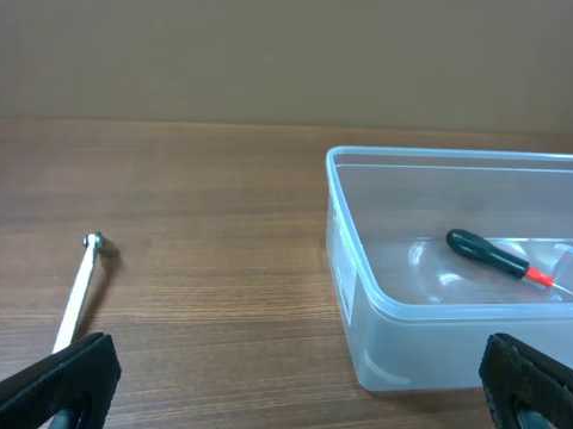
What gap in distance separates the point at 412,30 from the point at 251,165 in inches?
11.86

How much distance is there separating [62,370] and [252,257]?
0.282 meters

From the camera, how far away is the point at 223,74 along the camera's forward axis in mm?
561

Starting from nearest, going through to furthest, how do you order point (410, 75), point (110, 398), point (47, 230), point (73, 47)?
point (110, 398), point (47, 230), point (73, 47), point (410, 75)

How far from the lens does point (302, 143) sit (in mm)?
556

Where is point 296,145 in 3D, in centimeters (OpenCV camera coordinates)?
(1.5, -9.7, 55.1)

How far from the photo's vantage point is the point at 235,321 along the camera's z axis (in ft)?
0.983

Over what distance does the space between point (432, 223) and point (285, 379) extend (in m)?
0.212

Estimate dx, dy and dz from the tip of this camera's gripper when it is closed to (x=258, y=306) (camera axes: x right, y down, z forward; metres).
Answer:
(-0.025, 0.040, 0.216)

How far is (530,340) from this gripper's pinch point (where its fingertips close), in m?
0.184

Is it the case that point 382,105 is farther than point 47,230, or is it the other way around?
point 382,105

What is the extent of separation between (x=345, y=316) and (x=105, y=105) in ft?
1.587

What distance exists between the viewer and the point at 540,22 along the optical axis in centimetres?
53.9

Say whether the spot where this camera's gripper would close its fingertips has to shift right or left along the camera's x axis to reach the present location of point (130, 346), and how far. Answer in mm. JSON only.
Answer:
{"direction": "left", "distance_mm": 113}

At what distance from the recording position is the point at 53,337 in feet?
0.919

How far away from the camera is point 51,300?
0.307m

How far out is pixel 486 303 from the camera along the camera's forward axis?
12.87 inches

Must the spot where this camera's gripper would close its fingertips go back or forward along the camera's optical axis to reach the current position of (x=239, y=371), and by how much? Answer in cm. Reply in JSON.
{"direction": "forward", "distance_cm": 17.0}

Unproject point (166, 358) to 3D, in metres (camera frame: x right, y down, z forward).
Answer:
(-0.083, 0.100, 0.271)

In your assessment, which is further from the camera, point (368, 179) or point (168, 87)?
point (168, 87)

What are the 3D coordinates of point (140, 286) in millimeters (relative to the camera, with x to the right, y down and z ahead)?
(-120, 59, 323)

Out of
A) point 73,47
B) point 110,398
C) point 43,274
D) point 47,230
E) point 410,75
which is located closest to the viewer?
point 110,398

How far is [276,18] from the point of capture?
1.712 ft

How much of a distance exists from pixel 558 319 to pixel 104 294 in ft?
1.027

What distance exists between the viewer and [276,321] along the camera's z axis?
301mm

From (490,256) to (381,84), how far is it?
0.333m

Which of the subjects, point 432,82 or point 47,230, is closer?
point 47,230
